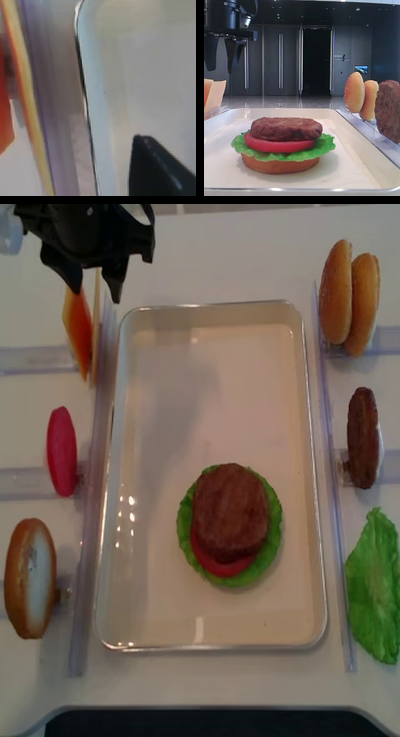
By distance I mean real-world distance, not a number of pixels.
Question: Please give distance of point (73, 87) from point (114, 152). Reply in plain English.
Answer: About 1.8 inches apart.

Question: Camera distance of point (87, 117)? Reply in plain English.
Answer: Approximately 9.3 inches.

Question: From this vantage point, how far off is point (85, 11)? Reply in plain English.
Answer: The depth is 8.7 inches.

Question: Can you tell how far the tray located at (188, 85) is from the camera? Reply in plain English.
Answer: Somewhere near 9.1 inches.

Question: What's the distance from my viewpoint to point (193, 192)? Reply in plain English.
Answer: The camera is 3.5 inches from point (193, 192).

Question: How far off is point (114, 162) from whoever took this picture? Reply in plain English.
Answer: Maybe 9.6 inches.

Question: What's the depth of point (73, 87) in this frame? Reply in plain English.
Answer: About 9.2 inches from the camera.

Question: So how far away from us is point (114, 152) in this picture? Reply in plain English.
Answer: About 9.5 inches from the camera.

